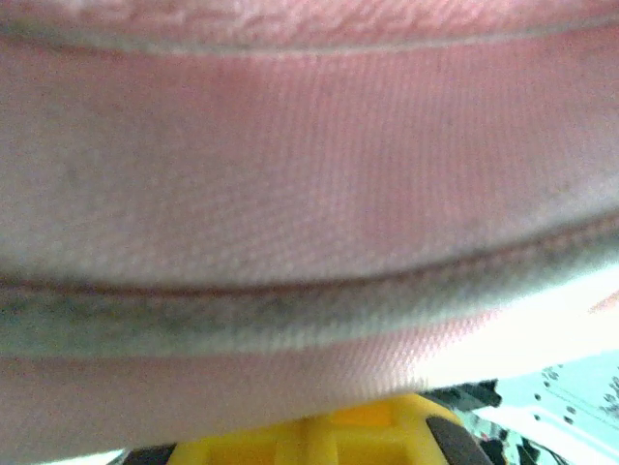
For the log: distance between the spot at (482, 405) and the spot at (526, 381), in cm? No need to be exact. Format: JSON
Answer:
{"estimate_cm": 6}
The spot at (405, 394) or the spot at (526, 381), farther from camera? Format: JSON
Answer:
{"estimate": "spot at (526, 381)"}
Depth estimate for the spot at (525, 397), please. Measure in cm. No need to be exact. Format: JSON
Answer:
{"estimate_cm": 36}
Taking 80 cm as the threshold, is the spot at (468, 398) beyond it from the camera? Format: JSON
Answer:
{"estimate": false}
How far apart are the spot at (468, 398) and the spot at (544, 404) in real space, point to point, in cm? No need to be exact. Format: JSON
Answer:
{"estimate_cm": 7}
